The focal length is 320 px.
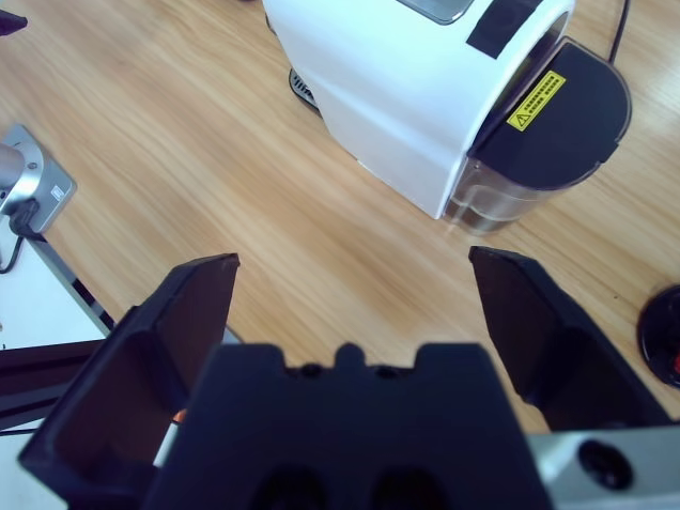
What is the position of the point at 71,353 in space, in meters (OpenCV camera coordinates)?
(-0.219, 0.080, 0.258)

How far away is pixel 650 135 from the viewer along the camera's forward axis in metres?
0.340

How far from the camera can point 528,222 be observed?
35.3 cm

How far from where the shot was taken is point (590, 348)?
70 millimetres

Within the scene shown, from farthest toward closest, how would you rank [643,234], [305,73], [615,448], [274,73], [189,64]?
[189,64] → [274,73] → [643,234] → [305,73] → [615,448]

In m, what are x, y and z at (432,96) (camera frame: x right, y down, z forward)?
(0.057, -0.097, 0.198)

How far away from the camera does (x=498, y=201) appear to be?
243mm

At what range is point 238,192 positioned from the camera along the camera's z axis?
433 millimetres

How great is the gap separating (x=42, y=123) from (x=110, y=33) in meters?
0.184

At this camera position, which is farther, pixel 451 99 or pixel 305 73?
pixel 305 73

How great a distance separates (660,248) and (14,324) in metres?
0.871

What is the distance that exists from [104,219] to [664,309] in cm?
70.2

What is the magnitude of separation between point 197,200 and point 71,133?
0.262m

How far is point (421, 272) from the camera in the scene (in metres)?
0.370

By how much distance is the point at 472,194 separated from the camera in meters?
0.261

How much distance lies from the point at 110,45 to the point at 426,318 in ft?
2.090

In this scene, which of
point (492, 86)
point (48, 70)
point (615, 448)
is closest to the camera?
point (615, 448)

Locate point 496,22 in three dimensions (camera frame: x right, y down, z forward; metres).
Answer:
(0.081, -0.120, 0.165)

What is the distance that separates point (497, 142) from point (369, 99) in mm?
100

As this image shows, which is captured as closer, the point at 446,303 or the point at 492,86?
the point at 492,86

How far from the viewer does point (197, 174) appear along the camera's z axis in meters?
0.450

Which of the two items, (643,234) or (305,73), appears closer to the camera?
(305,73)

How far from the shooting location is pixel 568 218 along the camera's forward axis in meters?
0.346
